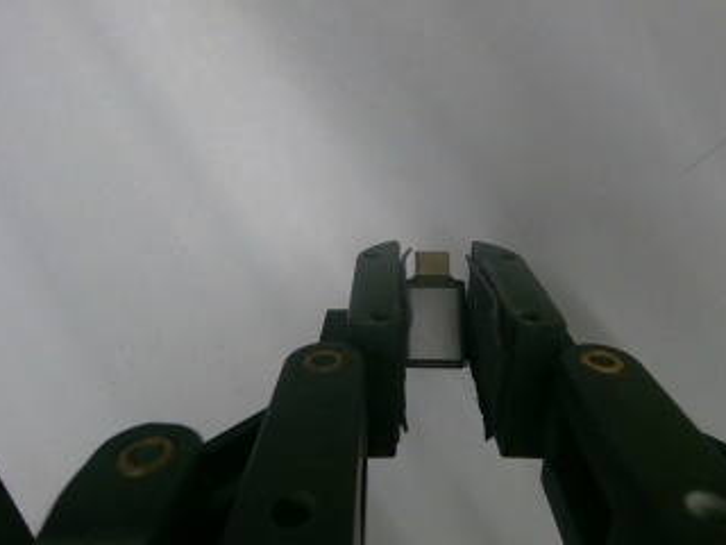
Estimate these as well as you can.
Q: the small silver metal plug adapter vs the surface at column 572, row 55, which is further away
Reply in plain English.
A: That's the surface at column 572, row 55.
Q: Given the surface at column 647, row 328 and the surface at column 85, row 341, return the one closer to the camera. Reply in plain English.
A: The surface at column 647, row 328 is closer to the camera.
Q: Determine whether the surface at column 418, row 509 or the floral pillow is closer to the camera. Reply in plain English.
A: I can't see the floral pillow here.
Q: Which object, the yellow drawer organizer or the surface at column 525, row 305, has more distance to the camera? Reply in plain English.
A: The camera can't see the yellow drawer organizer from here.
